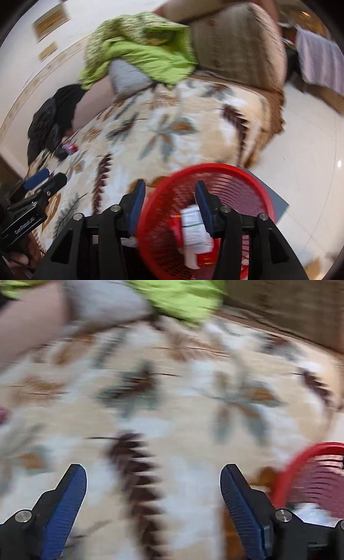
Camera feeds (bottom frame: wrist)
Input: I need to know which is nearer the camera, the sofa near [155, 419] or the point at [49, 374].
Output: The sofa near [155, 419].
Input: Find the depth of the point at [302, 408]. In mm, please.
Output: About 354 mm.
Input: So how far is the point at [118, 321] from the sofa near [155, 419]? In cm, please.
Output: About 41.7 cm.
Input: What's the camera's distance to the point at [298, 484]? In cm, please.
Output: About 30.2 cm.
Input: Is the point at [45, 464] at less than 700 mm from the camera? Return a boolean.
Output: True
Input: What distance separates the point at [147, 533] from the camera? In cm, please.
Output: About 22.6 cm.
